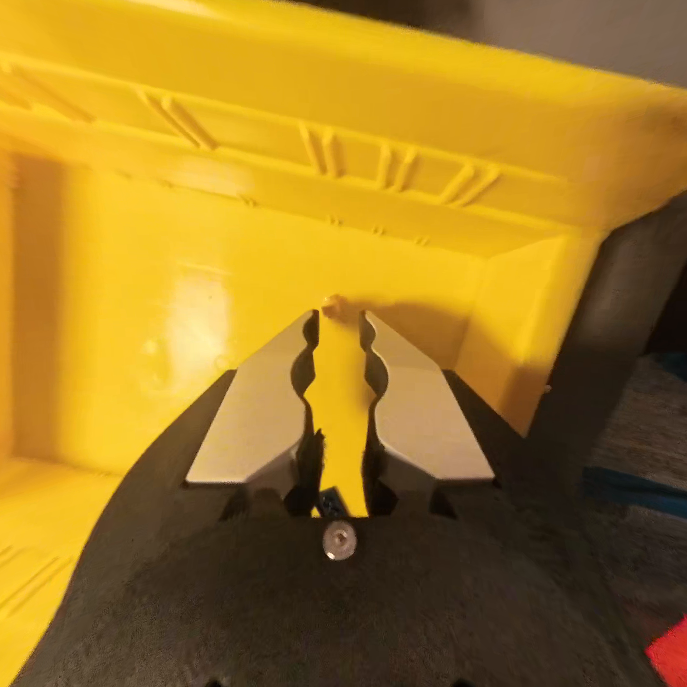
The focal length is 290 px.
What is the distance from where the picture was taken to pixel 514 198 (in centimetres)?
8.8

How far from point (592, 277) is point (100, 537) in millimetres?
212

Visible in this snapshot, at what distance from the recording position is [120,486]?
62mm

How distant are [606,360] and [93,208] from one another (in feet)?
0.949

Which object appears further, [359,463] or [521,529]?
[359,463]

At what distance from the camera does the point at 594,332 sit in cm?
15.5

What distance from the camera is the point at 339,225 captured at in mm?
149

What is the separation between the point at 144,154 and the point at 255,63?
0.085 metres

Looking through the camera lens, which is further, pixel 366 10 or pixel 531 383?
pixel 366 10

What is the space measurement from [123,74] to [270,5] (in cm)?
4.7

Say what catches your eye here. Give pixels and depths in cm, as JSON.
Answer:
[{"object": "yellow bin", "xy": [260, 92], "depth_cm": 6.8}, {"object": "small amber nub", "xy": [331, 301], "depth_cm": 15.0}]

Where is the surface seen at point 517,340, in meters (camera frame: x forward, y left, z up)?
(0.114, -0.069, 0.001)

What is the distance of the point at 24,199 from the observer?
155 millimetres

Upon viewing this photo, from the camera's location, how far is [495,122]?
0.062m

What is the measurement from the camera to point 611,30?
130mm

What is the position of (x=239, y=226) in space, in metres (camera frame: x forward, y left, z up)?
(0.153, 0.055, 0.062)

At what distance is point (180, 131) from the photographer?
0.302 feet
